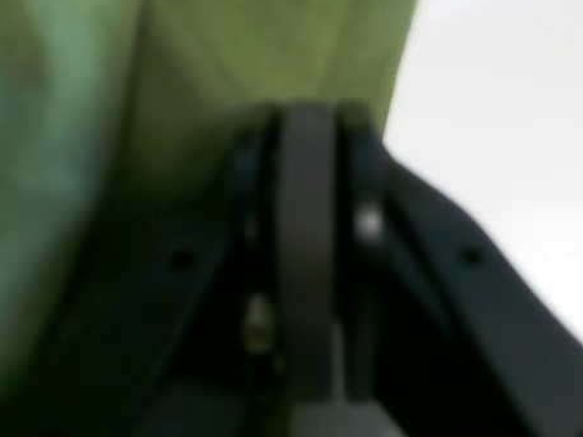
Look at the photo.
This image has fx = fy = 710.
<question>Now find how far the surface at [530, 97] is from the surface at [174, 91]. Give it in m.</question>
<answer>It's about 0.062 m.</answer>
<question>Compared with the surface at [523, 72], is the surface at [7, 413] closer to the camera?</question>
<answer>yes</answer>
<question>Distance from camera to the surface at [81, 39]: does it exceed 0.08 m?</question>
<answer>yes</answer>
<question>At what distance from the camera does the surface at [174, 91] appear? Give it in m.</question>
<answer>The camera is 0.124 m from the surface at [174, 91].</answer>
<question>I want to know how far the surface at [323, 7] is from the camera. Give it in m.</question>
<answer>Roughly 0.120 m from the viewpoint.</answer>
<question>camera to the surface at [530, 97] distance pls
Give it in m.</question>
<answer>Looks like 0.119 m.</answer>
